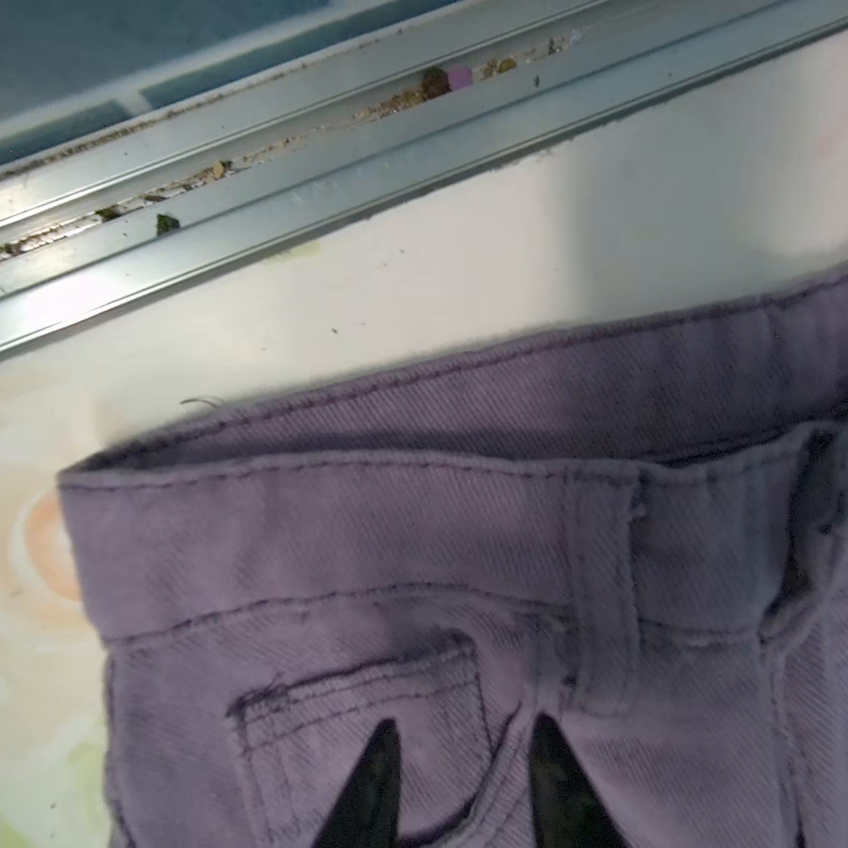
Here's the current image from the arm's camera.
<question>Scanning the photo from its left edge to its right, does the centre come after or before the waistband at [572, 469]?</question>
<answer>before</answer>
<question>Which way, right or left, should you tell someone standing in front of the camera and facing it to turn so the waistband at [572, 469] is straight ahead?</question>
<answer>left</answer>
